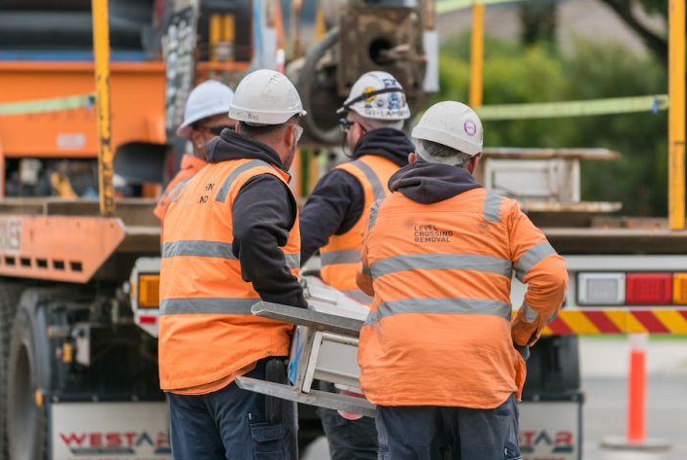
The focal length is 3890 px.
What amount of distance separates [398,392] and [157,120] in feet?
40.7

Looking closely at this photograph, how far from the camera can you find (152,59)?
23866mm

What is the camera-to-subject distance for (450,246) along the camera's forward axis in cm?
1162

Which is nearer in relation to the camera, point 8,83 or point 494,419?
point 494,419

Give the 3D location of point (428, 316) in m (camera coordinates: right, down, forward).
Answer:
(0.25, 0.26, 11.53)

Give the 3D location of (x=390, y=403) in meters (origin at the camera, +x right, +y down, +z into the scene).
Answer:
(0.14, 0.52, 11.61)

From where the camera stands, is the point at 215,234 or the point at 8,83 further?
the point at 8,83

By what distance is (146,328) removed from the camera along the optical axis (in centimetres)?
1571

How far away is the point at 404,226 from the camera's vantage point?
1178cm

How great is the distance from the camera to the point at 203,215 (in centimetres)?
1217

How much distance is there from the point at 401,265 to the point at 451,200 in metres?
0.25

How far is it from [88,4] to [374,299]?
12784mm

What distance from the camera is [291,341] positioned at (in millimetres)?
12282

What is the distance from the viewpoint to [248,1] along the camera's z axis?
2404 centimetres

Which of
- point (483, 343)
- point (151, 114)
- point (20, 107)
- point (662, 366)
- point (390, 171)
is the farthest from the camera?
point (662, 366)

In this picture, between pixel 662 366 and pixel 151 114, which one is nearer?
pixel 151 114

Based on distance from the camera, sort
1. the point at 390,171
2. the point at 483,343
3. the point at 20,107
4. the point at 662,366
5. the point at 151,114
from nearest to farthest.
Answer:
1. the point at 483,343
2. the point at 390,171
3. the point at 20,107
4. the point at 151,114
5. the point at 662,366

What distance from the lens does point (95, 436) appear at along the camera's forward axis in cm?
1735

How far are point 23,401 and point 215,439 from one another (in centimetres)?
635

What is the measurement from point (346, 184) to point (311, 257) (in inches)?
28.9

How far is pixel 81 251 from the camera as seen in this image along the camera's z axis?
52.8 feet

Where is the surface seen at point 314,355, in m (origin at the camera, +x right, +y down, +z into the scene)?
(-0.09, 0.39, 12.19)

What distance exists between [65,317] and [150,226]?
70cm
